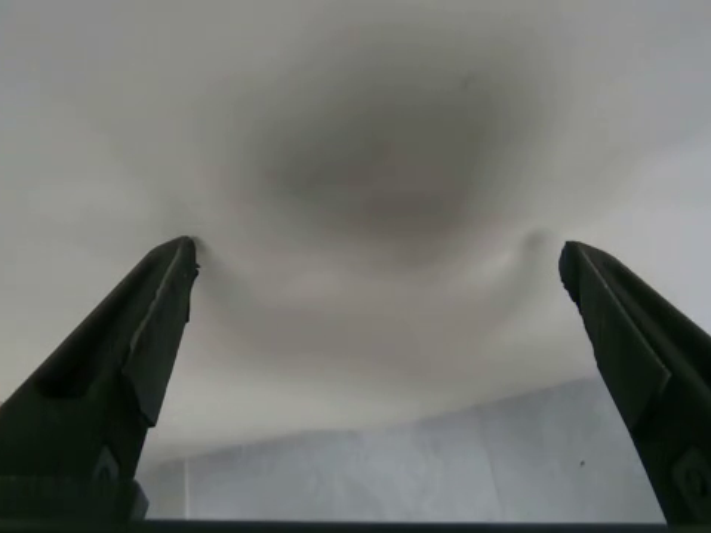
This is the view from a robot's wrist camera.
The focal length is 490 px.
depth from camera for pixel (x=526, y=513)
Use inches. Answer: 23.6
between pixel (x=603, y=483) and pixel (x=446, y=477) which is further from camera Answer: pixel (x=446, y=477)
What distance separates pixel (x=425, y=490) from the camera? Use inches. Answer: 26.4
